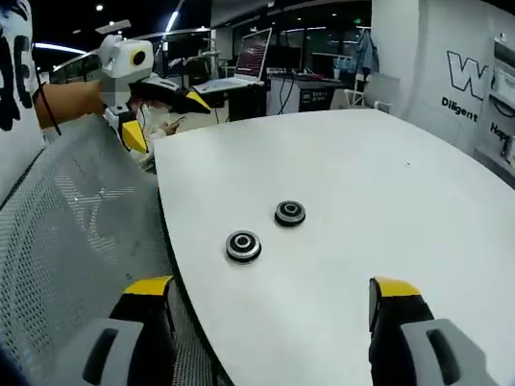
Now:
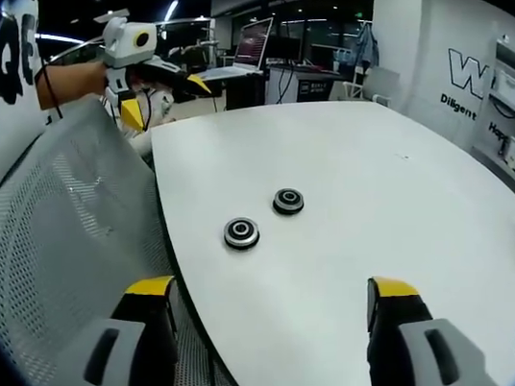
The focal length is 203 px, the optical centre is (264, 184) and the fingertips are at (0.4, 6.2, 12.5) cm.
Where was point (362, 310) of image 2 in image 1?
[364, 313]
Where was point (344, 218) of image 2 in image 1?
[344, 227]
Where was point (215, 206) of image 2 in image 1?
[217, 218]
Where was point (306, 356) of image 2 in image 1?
[310, 360]
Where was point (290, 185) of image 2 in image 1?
[292, 198]
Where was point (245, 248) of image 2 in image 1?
[247, 260]
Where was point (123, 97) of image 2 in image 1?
[124, 119]
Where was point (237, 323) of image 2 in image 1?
[240, 331]
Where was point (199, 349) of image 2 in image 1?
[202, 358]
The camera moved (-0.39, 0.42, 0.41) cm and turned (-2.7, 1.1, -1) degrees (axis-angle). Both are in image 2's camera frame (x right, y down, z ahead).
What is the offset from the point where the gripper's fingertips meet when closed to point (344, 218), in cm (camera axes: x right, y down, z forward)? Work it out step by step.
Match in image 1: (344, 227)
Lens distortion: small
With the camera's turn undone = (344, 227) rotated by (2.7, -1.1, 1) degrees = (338, 218)
Parallax in x = 338 − 344 = -6 px, too small to triangulate
Depth by eye ≈ 28.6 cm
Right of the camera ≈ 11.9 cm
Down from the camera ≈ 5.1 cm
Offset = (right, down, depth) − fingertips = (11.9, 5.1, 28.6) − (0.4, 6.2, 12.5) = (11.5, -1.1, 16.1) cm
Between the fingers? no
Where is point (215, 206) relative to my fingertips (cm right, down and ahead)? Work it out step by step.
Match in image 1: (217, 218)
Lens distortion: small
With the camera's turn undone = (217, 218) rotated by (2.7, -1.1, 1) degrees = (213, 208)
Parallax in x = 213 − 215 = -2 px, too small to triangulate
Depth by eye ≈ 29.4 cm
Right of the camera ≈ -7.3 cm
Down from the camera ≈ 3.3 cm
Offset = (right, down, depth) − fingertips = (-7.3, 3.3, 29.4) − (0.4, 6.2, 12.5) = (-7.7, -2.9, 16.9) cm
Between the fingers? no
